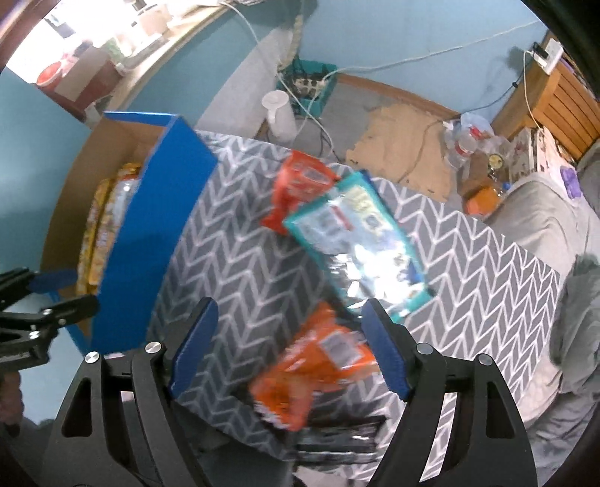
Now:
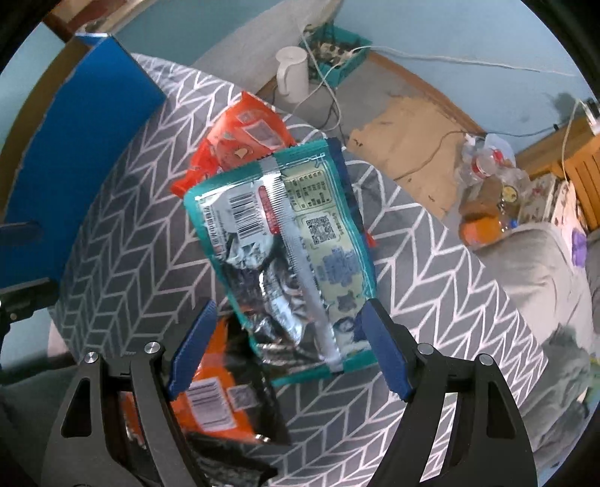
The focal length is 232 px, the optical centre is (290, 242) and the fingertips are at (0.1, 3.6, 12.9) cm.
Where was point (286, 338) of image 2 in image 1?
[370, 294]
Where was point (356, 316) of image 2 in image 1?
[406, 268]
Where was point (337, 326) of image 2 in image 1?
[397, 277]
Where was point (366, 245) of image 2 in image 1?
[399, 226]
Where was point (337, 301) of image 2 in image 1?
[393, 260]
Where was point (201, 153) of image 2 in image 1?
[278, 196]
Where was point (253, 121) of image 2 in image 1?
[303, 168]
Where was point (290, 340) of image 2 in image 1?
[372, 295]
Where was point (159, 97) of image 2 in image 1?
[214, 161]
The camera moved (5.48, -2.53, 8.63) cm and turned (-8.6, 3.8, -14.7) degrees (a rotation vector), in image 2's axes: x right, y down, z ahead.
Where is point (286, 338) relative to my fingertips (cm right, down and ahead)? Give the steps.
Match in image 1: (370, 294)
Lens distortion: small
Corrected for the turn = (370, 294) rotated by (8.6, -3.8, 14.7) degrees = (341, 274)
Parallax in y = 274 - 338 = -64 px
Pixels from centre = 274 - 242 = 32 px
Depth = (focal length · move down - pixels from centre · move ahead) / parallax = (232 · (-2.53) - 32 · 8.63) / (-64) = (-586.96 - 276.16) / (-64) = -863.12 / (-64) = 13.5 cm
Right of the camera ≈ -0.2 cm
Down from the camera ≈ 5.9 cm
From the fingertips = (right, down, depth) - fingertips = (-0.2, 5.9, 13.5) - (0.1, 3.6, 12.9) = (-0.3, 2.3, 0.6) cm
Is that point where the fingertips would close? no
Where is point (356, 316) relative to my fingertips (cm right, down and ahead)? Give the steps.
Match in image 1: (406, 268)
Lens distortion: small
Corrected for the turn = (406, 268) rotated by (8.6, -3.8, 14.7) degrees = (381, 259)
Parallax in y = 259 - 316 = -57 px
Pixels from centre = 259 - 242 = 17 px
Depth = (focal length · move down - pixels from centre · move ahead) / parallax = (232 · (-2.53) - 17 · 8.63) / (-57) = (-586.96 - 146.71) / (-57) = -733.67 / (-57) = 12.9 cm
Right of the camera ≈ 3.9 cm
Down from the camera ≈ 4.4 cm
From the fingertips = (right, down, depth) - fingertips = (3.9, 4.4, 12.9) - (0.1, 3.6, 12.9) = (3.8, 0.8, 0.0) cm
Is that point where the fingertips would close? maybe
